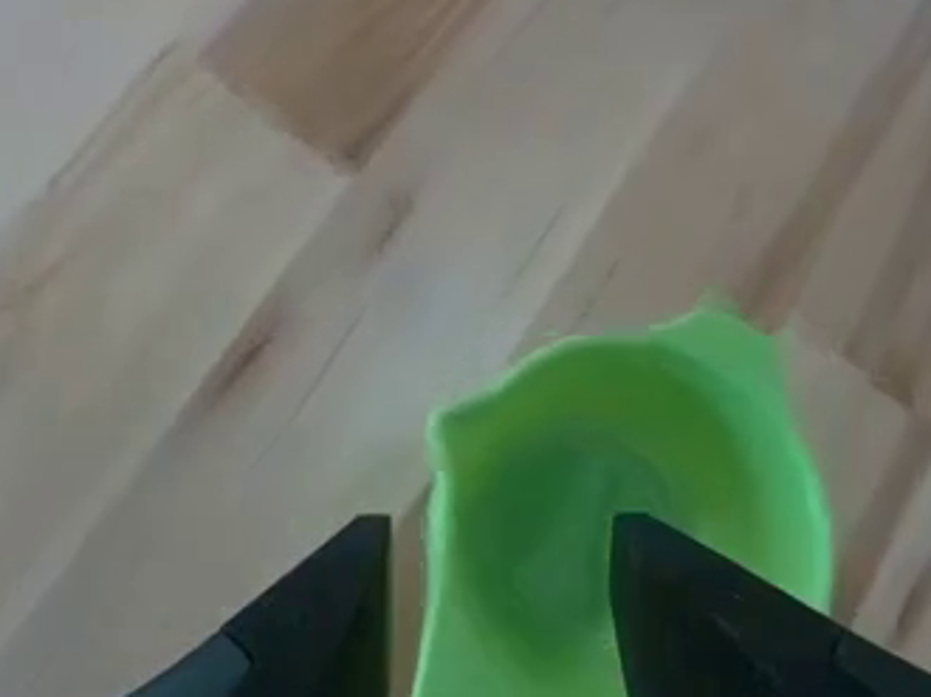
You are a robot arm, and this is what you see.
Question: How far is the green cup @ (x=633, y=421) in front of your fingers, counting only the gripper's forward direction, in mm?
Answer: 57 mm.

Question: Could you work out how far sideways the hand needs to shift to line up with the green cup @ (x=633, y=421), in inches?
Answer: Right 1.0 in.

